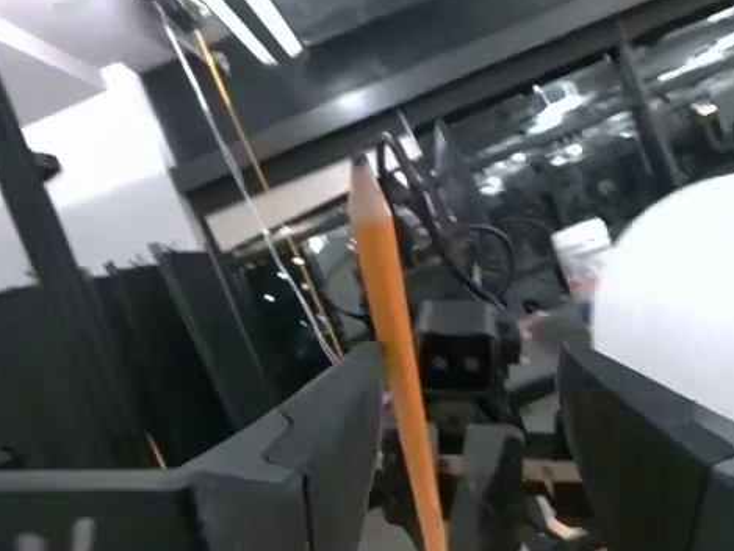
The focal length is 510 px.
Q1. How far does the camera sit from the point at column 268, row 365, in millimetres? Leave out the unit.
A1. 3155

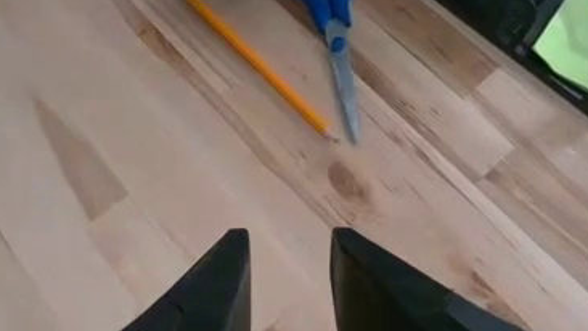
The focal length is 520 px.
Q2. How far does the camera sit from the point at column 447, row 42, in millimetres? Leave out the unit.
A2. 409

